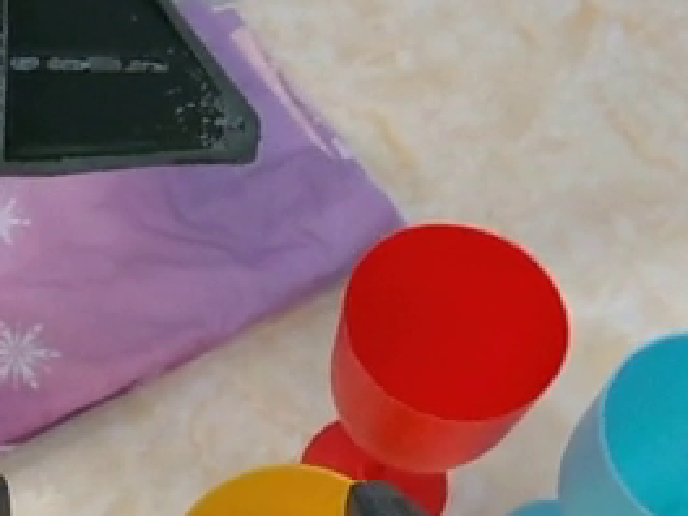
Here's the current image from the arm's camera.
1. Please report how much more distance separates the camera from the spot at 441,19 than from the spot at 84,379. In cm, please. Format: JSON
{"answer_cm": 20.7}
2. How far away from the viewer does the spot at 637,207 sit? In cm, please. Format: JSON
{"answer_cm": 63.7}
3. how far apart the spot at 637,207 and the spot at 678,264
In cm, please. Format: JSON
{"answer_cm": 4.3}
